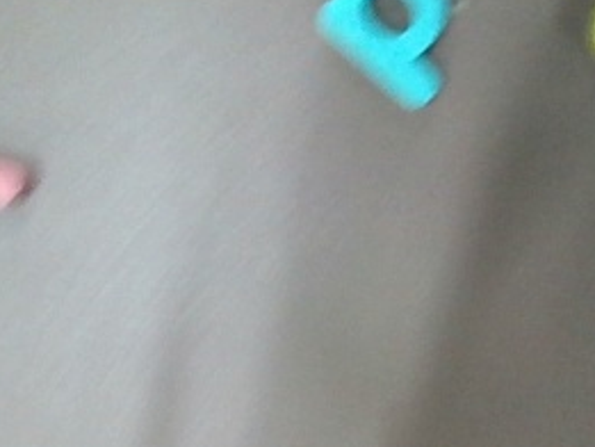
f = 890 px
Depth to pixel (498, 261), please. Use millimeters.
Roughly 214 millimeters from the viewpoint.
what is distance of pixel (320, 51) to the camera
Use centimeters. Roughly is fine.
Approximately 21 centimeters.
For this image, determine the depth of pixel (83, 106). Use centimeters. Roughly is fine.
I'd say 22 centimeters.
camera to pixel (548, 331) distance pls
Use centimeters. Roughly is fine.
That's 21 centimeters.
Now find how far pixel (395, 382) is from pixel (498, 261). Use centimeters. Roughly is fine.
Close to 4 centimeters.
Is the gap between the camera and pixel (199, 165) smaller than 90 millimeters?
no
